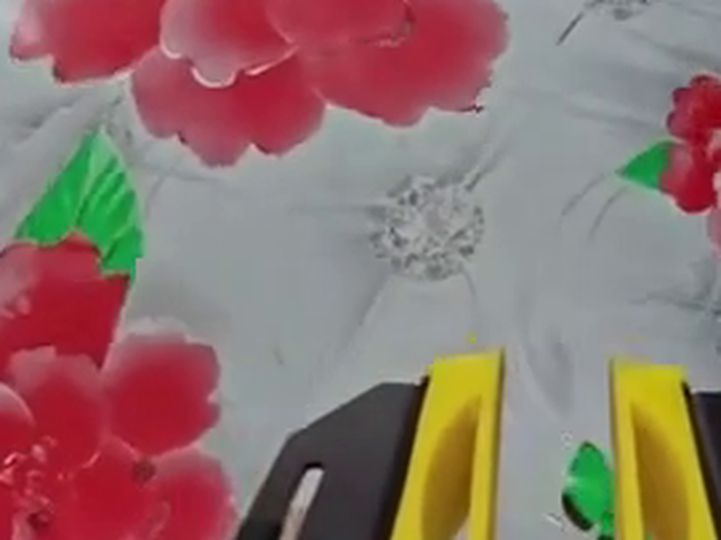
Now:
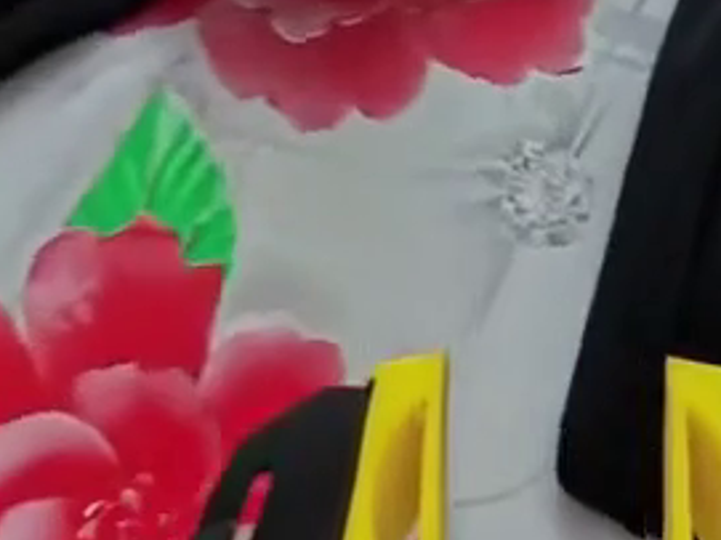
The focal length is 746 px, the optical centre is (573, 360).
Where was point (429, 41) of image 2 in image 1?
[333, 83]
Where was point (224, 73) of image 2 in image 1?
[152, 114]
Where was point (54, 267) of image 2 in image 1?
[4, 268]
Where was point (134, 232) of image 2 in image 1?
[66, 244]
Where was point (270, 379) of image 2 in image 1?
[162, 371]
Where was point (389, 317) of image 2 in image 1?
[261, 330]
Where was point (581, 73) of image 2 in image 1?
[481, 110]
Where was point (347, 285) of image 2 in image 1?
[228, 299]
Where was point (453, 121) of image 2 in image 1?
[344, 156]
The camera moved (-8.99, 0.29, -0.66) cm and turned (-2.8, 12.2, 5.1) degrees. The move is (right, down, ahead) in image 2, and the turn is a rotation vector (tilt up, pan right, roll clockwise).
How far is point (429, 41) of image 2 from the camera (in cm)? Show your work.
Same point in image 1: (333, 83)
Lens distortion: too large to triangulate
Depth by eye: about 20.7 cm
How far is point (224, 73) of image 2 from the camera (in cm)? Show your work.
Same point in image 1: (152, 114)
Lens distortion: too large to triangulate
Depth by eye: about 18.0 cm
